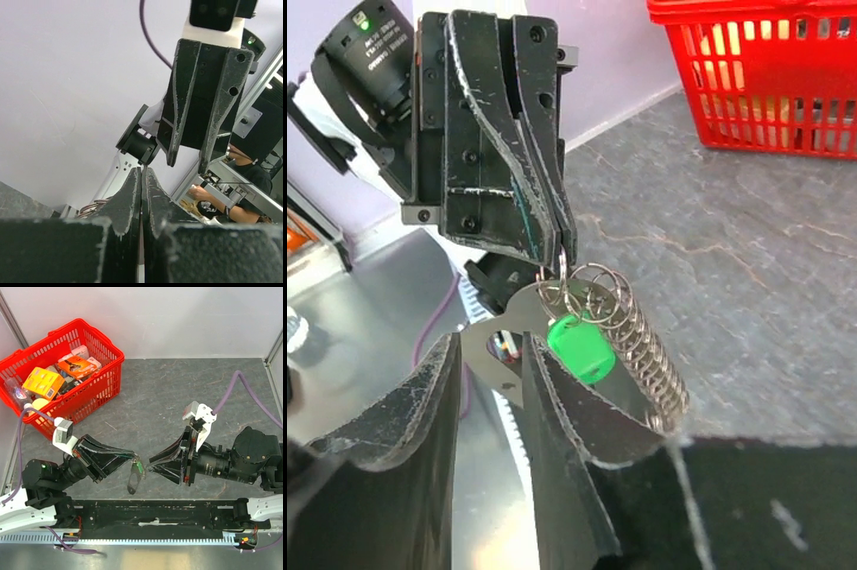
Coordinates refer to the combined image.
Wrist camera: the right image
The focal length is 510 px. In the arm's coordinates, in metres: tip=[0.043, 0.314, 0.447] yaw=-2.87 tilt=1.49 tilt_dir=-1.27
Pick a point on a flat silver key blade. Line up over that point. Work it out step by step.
Flat silver key blade: pixel (497, 368)
Going straight down, the gripper lands at: (667, 544)
Error right in the picture ~ -0.023 m
Error up in the picture ~ 0.023 m
Picture right, in the arm's axes = (cos(yaw), sin(yaw)) = (cos(-2.87), sin(-2.87)) = (-0.963, -0.268)
Picture up, in the arm's axes = (-sin(yaw), cos(yaw)) = (0.268, -0.963)
Move = error right * picture right + error up * picture up = -0.023 * (-0.963, -0.268) + 0.023 * (0.268, -0.963) = (0.028, -0.016) m
Goal = tip + move = (0.043, 0.314) + (0.028, -0.016) = (0.071, 0.298) m
Length of the move = sqrt(0.028**2 + (-0.016)**2) = 0.032 m
Lined up to begin with (within 0.02 m)? 0.032 >= 0.02, so no
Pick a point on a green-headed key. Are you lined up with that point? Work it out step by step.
Green-headed key: pixel (580, 348)
Going straight down, the gripper lands at: (667, 544)
Error right in the picture ~ 0.017 m (measured in the arm's xy plane; from this camera angle, the point appears left of the landing spot)
Error up in the picture ~ 0.016 m
Picture right, in the arm's axes = (cos(yaw), sin(yaw)) = (cos(-2.87), sin(-2.87)) = (-0.963, -0.268)
Picture up, in the arm's axes = (-sin(yaw), cos(yaw)) = (0.268, -0.963)
Move = error right * picture right + error up * picture up = 0.017 * (-0.963, -0.268) + 0.016 * (0.268, -0.963) = (-0.012, -0.020) m
Goal = tip + move = (0.043, 0.314) + (-0.012, -0.020) = (0.031, 0.294) m
Length of the move = sqrt((-0.012)**2 + (-0.020)**2) = 0.023 m
Lined up (within 0.02 m)? 0.023 >= 0.02, so no
